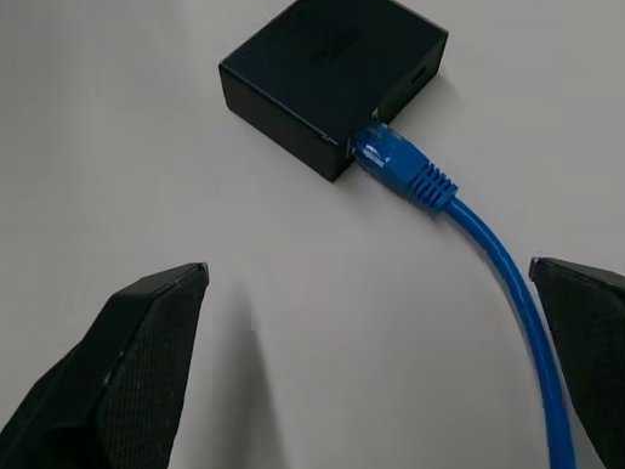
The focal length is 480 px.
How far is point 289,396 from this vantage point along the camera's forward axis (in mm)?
112

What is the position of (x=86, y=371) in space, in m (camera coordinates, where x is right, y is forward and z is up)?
(-0.029, 0.062, -0.018)

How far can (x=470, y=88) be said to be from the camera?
150mm

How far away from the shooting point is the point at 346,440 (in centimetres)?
10.7

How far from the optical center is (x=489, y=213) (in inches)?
5.12

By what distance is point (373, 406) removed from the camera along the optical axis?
110 mm

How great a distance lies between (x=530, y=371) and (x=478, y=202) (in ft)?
0.15

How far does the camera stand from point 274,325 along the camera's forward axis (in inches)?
4.69

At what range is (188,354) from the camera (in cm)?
9.0

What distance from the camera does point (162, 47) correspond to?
0.520 feet

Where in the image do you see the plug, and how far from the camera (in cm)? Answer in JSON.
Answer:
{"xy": [398, 164], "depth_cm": 12.6}

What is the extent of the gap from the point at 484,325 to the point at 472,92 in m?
0.07

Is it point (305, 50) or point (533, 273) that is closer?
point (533, 273)

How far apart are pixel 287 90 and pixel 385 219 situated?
0.04 meters

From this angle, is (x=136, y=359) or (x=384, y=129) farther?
(x=384, y=129)

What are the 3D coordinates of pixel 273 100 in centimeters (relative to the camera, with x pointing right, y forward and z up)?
(-1.0, 12.9, 3.6)

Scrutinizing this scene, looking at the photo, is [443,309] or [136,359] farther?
[443,309]

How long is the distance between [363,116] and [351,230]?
0.100 ft
